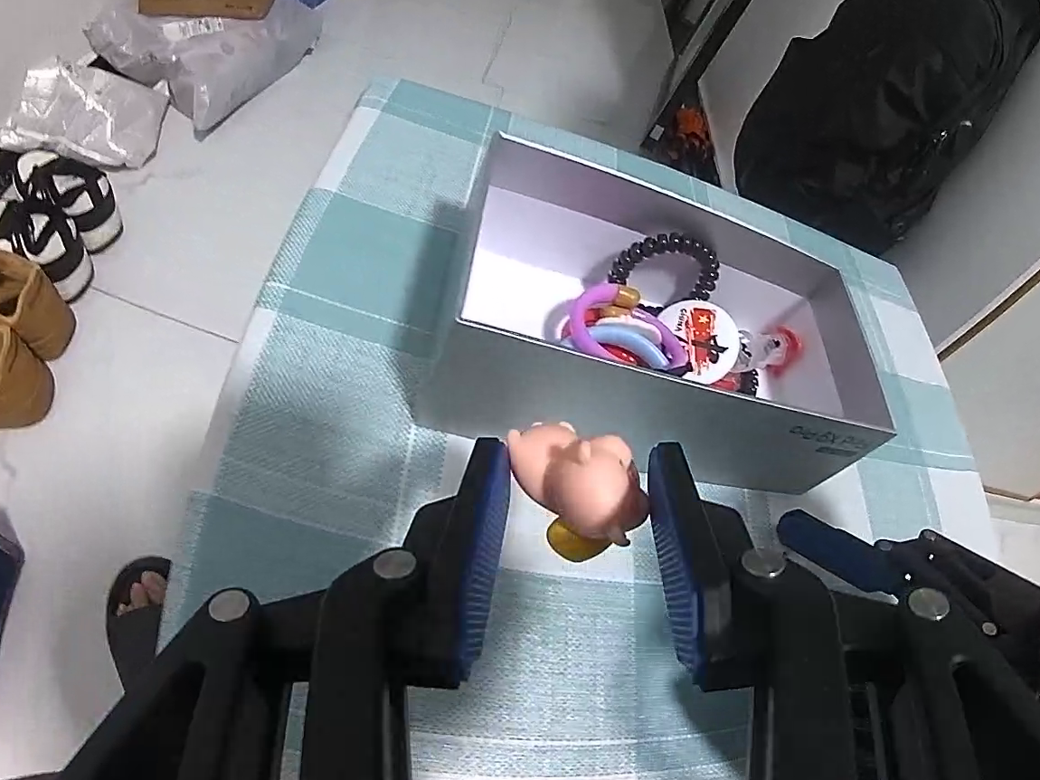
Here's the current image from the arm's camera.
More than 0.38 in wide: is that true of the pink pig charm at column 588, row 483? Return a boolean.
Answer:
True
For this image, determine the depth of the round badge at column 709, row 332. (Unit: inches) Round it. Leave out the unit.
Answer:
10
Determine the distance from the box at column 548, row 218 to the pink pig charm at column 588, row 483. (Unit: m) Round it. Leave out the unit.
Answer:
0.15
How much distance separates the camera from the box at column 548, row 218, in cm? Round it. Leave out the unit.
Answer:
24
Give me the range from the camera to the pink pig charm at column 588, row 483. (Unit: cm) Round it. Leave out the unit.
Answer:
11
